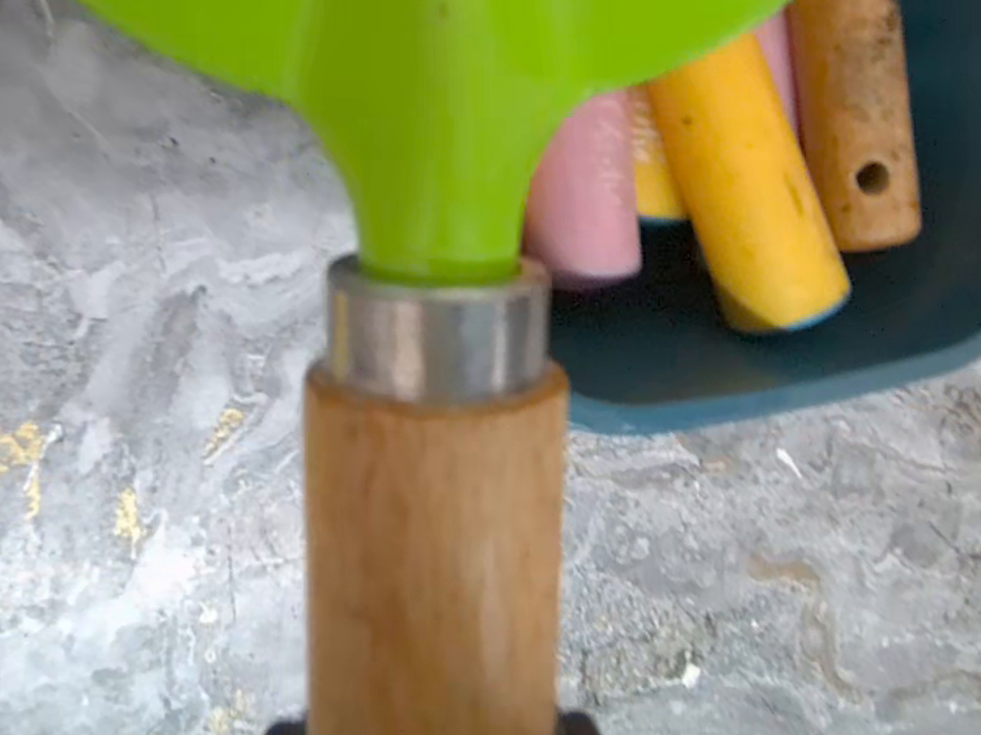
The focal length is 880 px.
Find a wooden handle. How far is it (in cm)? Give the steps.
Pixel: (434, 485)
Opposite edges: (309, 685), (555, 693)
Size in the image = sqrt((555 - 309)^2 + (693 - 685)^2) = 246 px
Physical size ≈ 1.9 cm
Distance from the camera = focal length * physical size / size in the image = 880 * 1.9 / 246 = 6.8 cm
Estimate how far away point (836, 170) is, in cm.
18.5
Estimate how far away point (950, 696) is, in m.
0.30
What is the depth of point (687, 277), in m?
0.20
